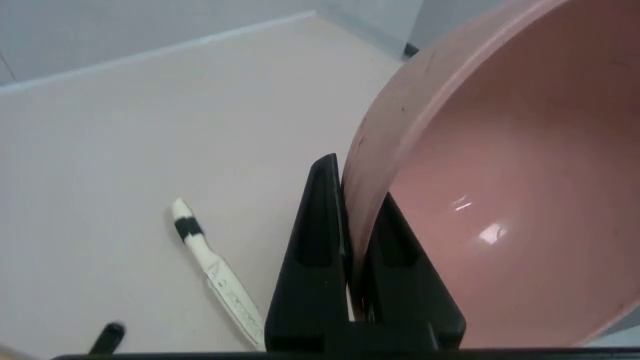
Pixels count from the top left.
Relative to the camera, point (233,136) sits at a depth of 19.5 inches.
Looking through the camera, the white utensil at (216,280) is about 13.2 inches away.
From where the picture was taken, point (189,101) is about 20.8 inches away.
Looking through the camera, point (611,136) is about 5.1 inches away.
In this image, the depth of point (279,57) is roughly 27.0 inches.
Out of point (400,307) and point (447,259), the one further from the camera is point (447,259).
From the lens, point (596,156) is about 5.3 inches away.
